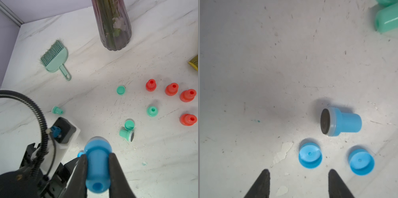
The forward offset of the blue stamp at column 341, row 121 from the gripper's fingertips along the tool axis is 42mm.
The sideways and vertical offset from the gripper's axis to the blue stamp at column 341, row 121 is 39mm to the right and 15mm up.
